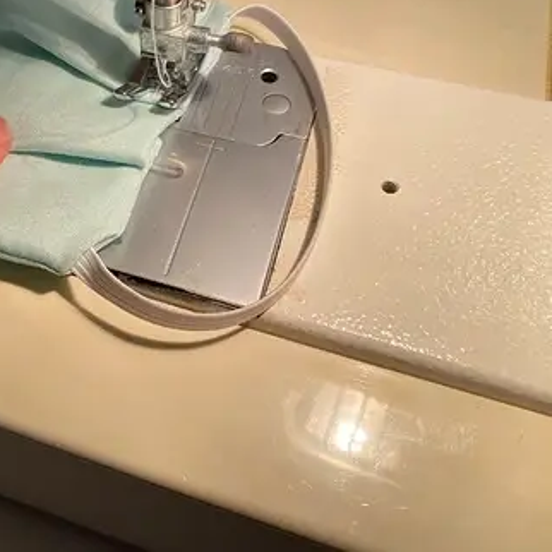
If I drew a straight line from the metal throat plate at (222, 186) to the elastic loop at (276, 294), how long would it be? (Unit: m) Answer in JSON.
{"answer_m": 0.037}
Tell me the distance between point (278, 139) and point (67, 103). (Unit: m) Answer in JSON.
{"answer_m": 0.055}
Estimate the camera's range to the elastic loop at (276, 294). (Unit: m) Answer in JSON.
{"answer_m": 0.368}
